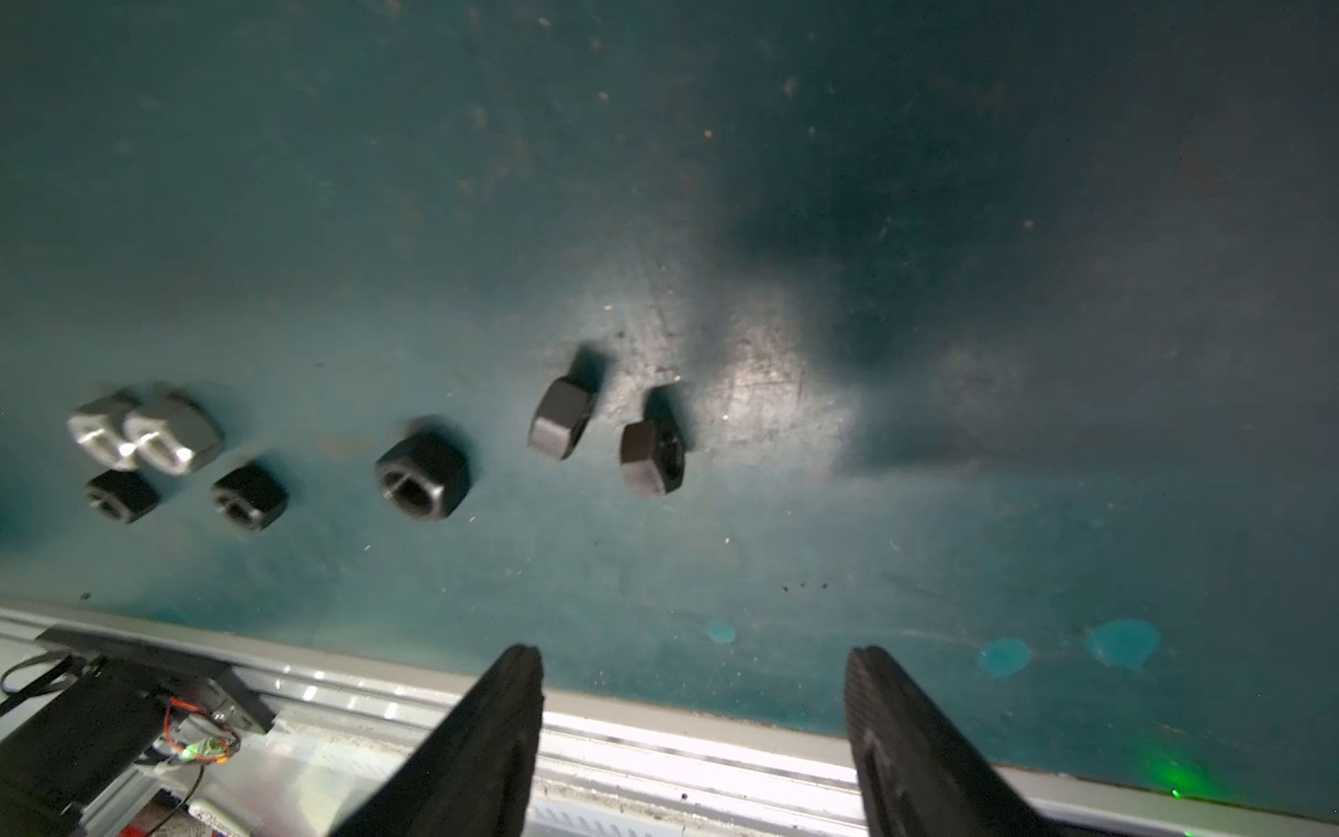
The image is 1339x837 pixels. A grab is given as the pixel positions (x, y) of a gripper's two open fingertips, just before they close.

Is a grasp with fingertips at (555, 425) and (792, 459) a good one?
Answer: No

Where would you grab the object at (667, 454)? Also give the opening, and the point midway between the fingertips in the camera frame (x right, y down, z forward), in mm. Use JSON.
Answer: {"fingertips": [[640, 375], [678, 501]], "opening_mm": 37, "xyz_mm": [-5, 8, 122]}

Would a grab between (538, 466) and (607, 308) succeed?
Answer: Yes

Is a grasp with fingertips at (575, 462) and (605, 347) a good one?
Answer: Yes

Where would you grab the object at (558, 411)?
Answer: [[557, 472], [602, 316]]

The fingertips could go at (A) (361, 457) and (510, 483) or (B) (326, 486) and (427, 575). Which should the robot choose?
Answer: A

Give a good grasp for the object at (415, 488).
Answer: [[375, 413], [488, 522]]

